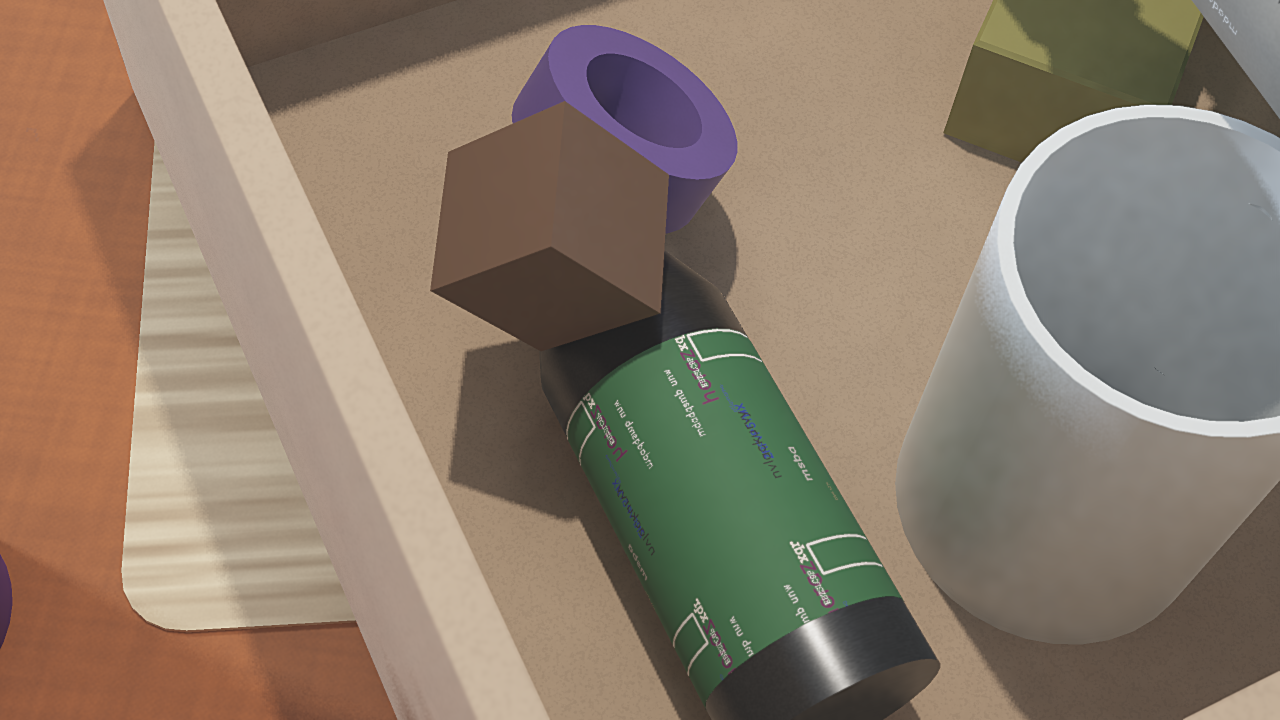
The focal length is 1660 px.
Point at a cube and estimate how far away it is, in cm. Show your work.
Location: (552, 229)
Edges: (439, 218), (664, 232)
Apparent size = √((664 - 439)² + (232 - 218)²) = 225 px
Real size ≈ 4.9 cm
Distance from the camera = focal length × real size / apparent size = 1660 × 4.9 / 225 = 36.2 cm
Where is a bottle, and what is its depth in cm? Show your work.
Location: (733, 517)
Edges: (633, 567), (819, 458)
Apparent size = √((819 - 633)² + (567 - 458)²) = 216 px
Real size ≈ 4.7 cm
Distance from the camera = focal length × real size / apparent size = 1660 × 4.7 / 216 = 36.1 cm
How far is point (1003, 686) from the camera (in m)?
0.379
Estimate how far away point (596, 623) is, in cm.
38.2
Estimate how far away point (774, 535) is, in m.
0.342
